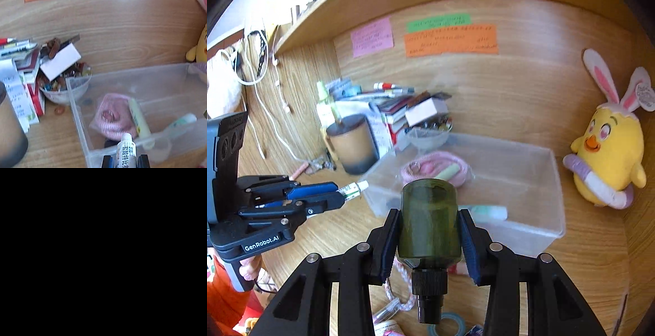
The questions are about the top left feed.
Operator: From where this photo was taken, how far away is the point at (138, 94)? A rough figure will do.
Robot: I'd say 35 centimetres.
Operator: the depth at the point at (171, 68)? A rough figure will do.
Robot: Close to 34 centimetres.
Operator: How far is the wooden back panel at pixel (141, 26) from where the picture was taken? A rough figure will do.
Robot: 40 centimetres or so.
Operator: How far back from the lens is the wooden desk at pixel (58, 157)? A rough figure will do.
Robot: It's about 25 centimetres away.
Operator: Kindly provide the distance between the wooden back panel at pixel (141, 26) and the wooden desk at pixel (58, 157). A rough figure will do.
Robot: About 33 centimetres, straight-line.
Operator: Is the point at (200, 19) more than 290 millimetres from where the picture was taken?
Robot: Yes
